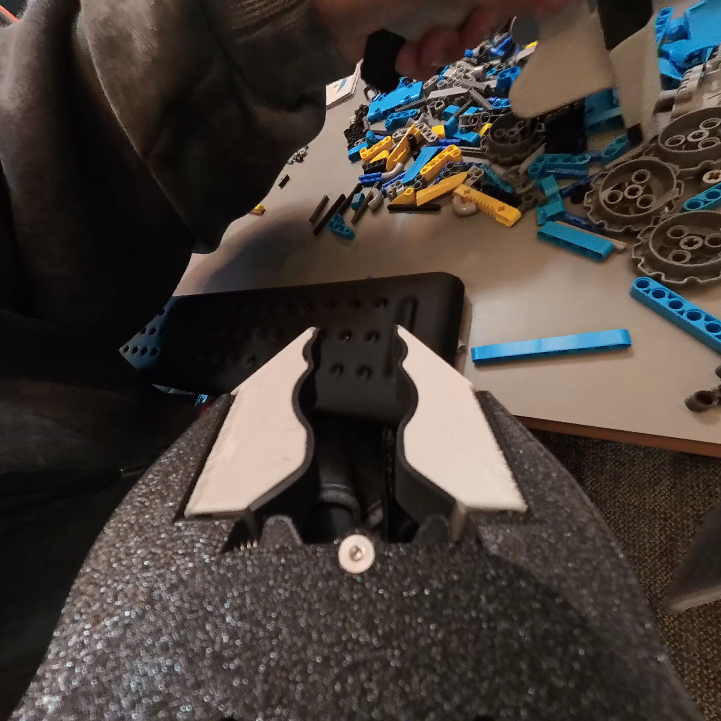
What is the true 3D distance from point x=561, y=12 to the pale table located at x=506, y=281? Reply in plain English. The distance is about 12.0 centimeters.
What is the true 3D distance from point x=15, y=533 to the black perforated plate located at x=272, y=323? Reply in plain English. The distance is about 18.0 centimeters.
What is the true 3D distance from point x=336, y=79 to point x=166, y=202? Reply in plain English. The distance is about 13.5 centimeters.
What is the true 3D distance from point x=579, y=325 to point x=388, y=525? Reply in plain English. The distance is about 15.2 centimeters.
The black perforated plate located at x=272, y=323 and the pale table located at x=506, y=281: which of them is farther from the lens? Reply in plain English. The black perforated plate, by depth.
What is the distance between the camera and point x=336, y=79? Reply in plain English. 17.9 centimeters.
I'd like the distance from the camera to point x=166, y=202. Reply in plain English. Looks like 20.8 centimeters.
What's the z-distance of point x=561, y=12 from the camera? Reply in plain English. Estimated at 13.7 centimeters.
